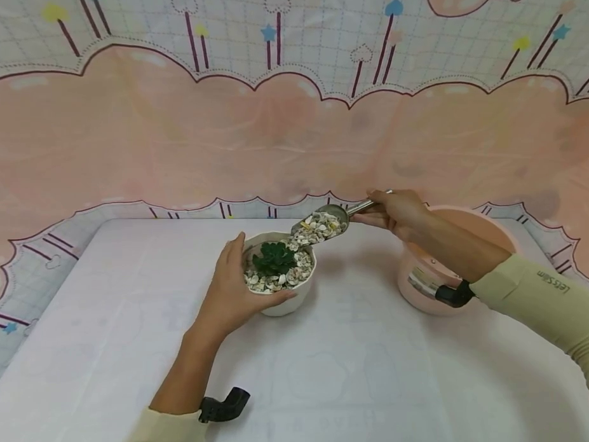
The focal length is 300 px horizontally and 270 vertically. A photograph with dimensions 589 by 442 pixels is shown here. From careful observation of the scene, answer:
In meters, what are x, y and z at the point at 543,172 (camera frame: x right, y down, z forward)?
(0.533, -0.116, 0.592)

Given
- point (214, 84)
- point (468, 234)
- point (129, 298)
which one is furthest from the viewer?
point (129, 298)

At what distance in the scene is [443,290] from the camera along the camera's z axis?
41.5 centimetres

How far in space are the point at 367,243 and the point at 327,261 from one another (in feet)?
0.341

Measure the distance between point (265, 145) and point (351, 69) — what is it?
0.208 m

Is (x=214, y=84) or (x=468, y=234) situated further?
(x=214, y=84)

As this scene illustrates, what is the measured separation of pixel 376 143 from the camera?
0.557 m

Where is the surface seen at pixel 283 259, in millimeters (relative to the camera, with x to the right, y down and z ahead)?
(-16, 68, 490)

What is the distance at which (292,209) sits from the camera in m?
0.714

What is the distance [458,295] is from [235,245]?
334 millimetres

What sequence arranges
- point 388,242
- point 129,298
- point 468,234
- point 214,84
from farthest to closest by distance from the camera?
point 388,242
point 129,298
point 214,84
point 468,234

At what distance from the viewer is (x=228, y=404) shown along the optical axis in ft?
1.332

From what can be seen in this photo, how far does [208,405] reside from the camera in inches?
15.93

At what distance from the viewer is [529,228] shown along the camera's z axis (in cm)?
68.7

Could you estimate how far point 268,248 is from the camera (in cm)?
48.6

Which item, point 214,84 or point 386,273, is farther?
point 386,273

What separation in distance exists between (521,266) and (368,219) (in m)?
0.229

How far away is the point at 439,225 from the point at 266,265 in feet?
0.856

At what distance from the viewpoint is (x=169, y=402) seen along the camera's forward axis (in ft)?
1.208

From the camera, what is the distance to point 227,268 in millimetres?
446

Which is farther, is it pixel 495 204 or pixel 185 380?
pixel 495 204

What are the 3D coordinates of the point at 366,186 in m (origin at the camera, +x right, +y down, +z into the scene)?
(0.158, -0.082, 0.649)

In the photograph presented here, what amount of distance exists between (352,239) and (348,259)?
0.059 m
